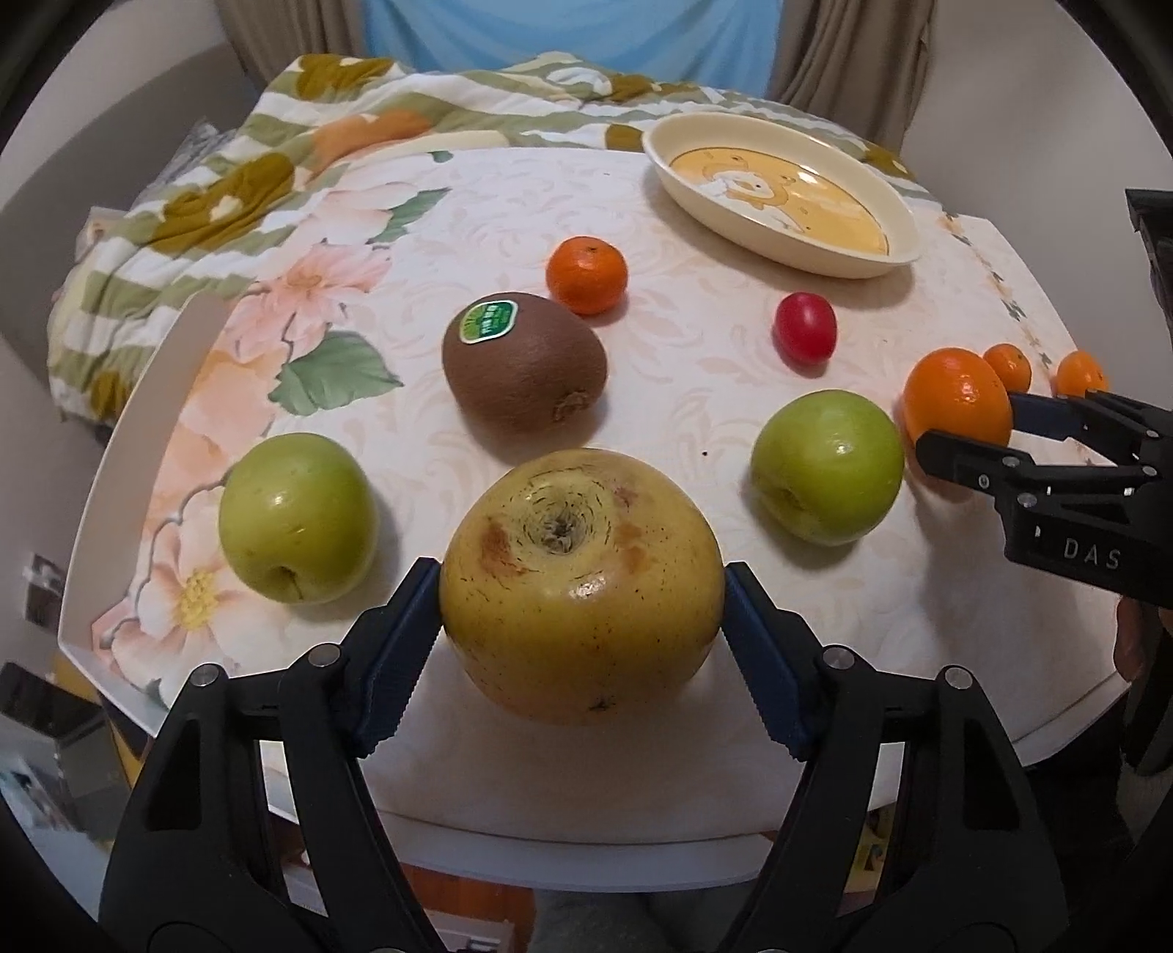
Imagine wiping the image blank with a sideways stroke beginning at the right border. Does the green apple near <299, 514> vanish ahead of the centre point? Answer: no
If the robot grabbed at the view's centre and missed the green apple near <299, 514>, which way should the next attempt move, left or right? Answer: left
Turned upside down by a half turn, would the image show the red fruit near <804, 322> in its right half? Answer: no
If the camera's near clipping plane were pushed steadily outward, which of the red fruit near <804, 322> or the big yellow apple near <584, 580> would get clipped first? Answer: the big yellow apple
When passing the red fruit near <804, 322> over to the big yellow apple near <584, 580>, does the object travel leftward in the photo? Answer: yes
